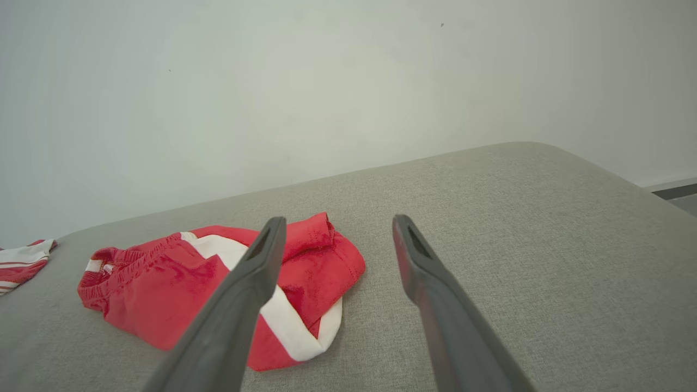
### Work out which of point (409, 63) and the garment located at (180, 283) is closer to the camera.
The garment located at (180, 283).

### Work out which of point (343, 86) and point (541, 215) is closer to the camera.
Point (541, 215).

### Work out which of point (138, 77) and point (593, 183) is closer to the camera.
Point (593, 183).

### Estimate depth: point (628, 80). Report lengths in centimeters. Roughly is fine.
57 cm.

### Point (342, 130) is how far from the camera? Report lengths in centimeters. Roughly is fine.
63 cm.

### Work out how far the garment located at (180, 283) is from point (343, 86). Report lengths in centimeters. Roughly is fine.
49 cm.

